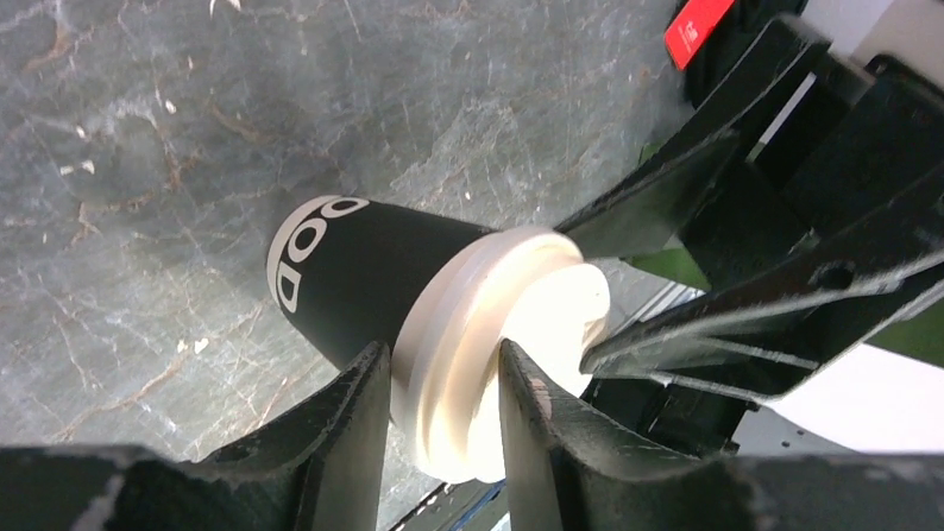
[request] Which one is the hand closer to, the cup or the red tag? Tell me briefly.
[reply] The cup is the nearer one.
